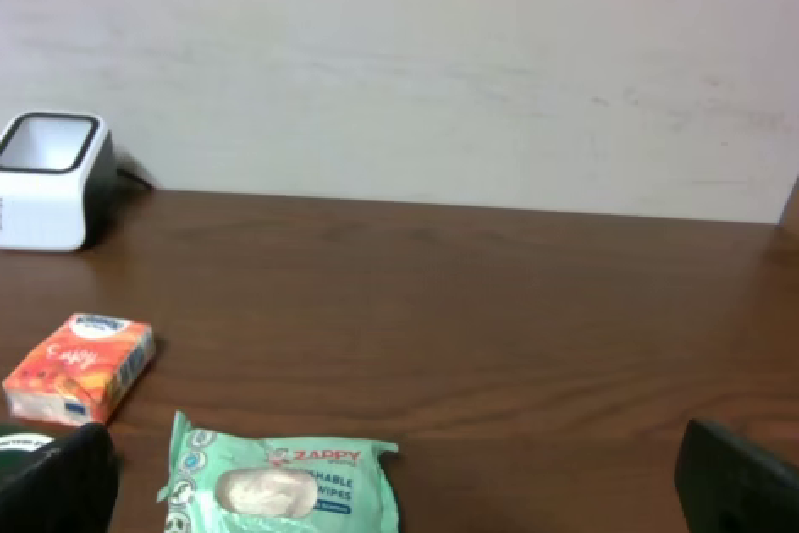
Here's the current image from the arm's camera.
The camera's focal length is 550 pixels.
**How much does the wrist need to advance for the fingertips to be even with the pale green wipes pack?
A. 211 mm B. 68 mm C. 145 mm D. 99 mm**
D. 99 mm

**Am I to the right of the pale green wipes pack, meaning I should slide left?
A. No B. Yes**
B. Yes

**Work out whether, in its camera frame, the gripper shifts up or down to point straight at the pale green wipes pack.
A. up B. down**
B. down

